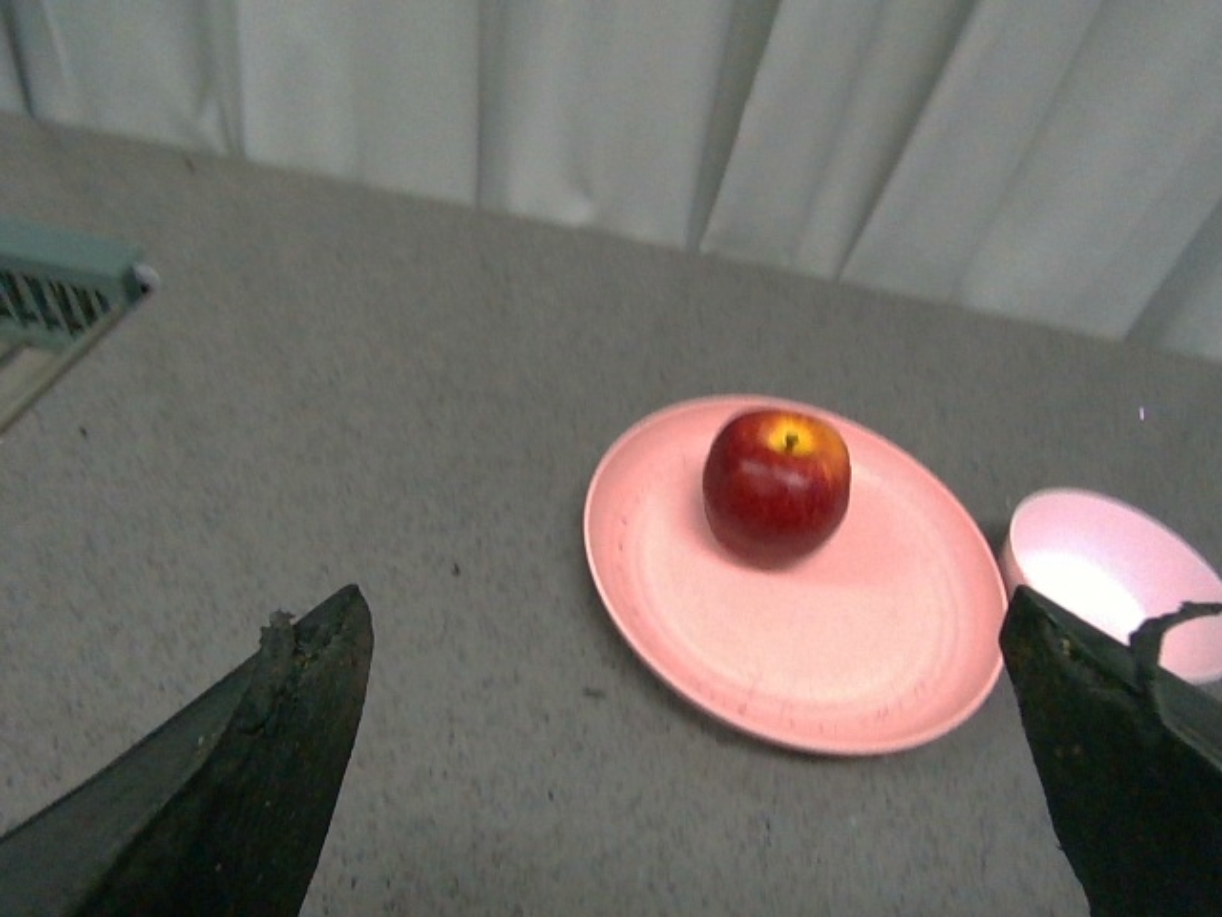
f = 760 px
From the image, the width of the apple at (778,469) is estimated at 7 cm.
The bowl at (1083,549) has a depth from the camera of 44 cm.
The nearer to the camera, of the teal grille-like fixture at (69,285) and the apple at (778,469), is the apple.
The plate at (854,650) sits 38 cm from the camera.
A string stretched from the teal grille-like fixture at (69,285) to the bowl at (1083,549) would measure 69 cm.
